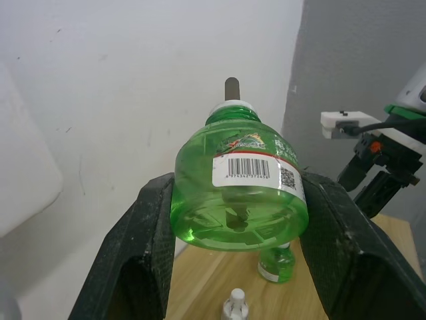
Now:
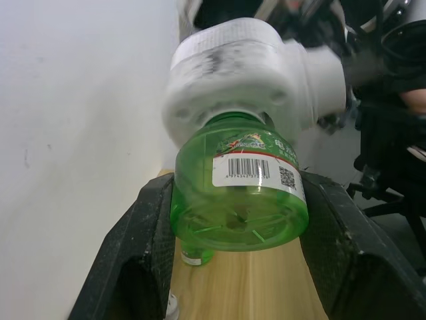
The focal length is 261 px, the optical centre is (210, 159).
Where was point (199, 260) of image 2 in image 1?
[276, 277]
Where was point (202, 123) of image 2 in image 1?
moved
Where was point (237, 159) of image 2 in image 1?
moved
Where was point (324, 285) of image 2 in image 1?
on the gripper
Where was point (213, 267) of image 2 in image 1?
[290, 291]
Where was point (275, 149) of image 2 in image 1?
on the gripper
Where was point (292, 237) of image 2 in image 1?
on the gripper
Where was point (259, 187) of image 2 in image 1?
moved
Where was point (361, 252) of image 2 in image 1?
on the gripper
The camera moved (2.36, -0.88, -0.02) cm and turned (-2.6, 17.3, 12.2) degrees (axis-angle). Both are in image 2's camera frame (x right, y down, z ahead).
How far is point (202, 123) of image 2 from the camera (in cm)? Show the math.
In image 1: it moved, so can't triangulate
Depth ≈ 9.2 cm
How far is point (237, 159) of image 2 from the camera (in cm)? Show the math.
In image 1: it moved, so can't triangulate
Depth ≈ 7.1 cm
